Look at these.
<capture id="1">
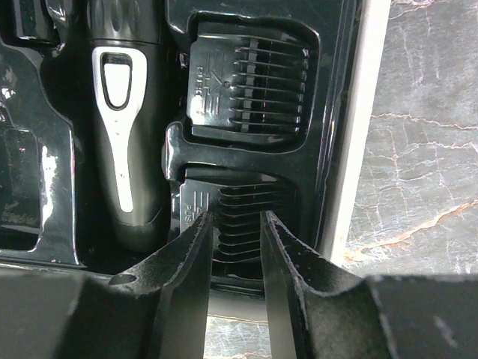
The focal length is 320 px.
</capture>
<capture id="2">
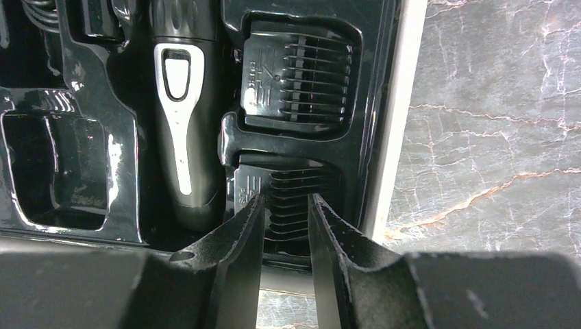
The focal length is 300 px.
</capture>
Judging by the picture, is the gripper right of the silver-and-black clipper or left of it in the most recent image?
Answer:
right
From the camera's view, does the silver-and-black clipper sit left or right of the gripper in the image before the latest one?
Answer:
left
